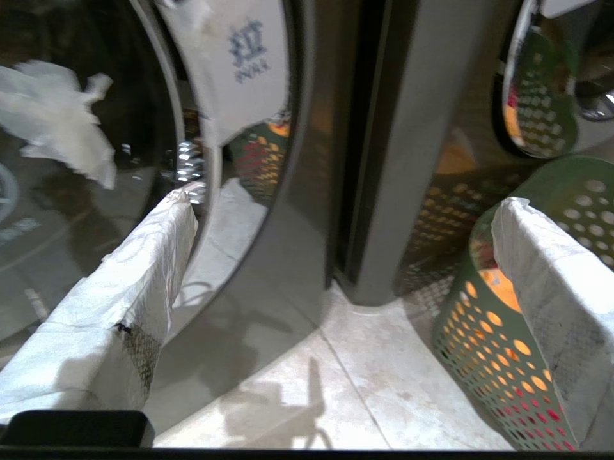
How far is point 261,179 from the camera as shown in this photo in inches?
11.56

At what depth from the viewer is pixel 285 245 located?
1.251 feet

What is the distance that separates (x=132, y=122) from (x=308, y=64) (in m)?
0.108

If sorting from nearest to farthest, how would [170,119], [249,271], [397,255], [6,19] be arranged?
[6,19] < [170,119] < [249,271] < [397,255]

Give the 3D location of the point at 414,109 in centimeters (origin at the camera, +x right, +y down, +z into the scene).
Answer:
(8.9, -10.1, 35.0)

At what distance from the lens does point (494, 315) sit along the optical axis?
0.443 metres

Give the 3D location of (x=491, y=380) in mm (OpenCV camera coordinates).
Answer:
(237, 194, 531)

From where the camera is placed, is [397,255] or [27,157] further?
[397,255]

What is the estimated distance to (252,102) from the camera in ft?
0.790

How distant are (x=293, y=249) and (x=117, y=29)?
0.839 feet

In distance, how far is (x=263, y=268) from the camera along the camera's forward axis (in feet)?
1.264

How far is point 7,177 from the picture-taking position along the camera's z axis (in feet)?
0.631

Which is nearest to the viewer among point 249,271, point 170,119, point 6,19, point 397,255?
point 6,19

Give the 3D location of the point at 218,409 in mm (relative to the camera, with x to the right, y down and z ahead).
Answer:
(-135, 272, 625)

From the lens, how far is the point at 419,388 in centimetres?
65.5

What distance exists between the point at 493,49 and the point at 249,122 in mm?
199

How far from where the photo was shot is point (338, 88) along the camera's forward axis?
28.9 cm

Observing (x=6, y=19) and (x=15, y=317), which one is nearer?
(x=6, y=19)

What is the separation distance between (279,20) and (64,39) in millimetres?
101

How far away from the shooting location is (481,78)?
0.336m

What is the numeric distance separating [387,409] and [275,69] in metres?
0.562

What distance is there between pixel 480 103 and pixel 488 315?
22.9 cm

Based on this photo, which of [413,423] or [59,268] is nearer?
[59,268]
